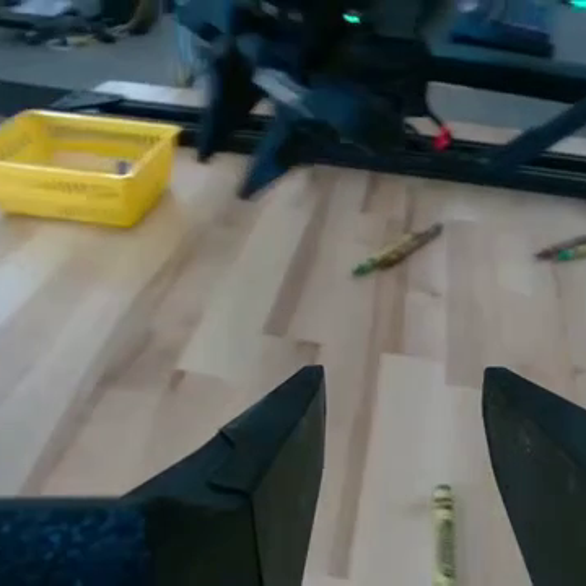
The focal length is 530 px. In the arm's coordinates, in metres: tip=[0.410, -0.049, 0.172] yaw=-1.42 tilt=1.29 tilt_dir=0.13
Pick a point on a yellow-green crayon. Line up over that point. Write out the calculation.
Yellow-green crayon: pixel (441, 494)
Going straight down, the gripper lands: below the image
Offset right in the image ≈ 0.050 m
Offset up in the image ≈ 0.088 m
Image right, in the arm's axes = (cos(yaw), sin(yaw)) = (cos(-1.42), sin(-1.42)) = (0.150, -0.989)
Image up, in the arm's axes = (-sin(yaw), cos(yaw)) = (0.989, 0.150)
Move = offset right × image right + offset up × image up = 0.050 × (0.150, -0.989) + 0.088 × (0.989, 0.150) = (0.095, -0.036) m
New position = tip + move = (0.410, -0.049) + (0.095, -0.036) = (0.505, -0.085) m
Distance to move = √(0.095² + (-0.036)²) = 0.102 m
Lined up to begin with (within 0.02 m)? 0.102 ≥ 0.02, so no
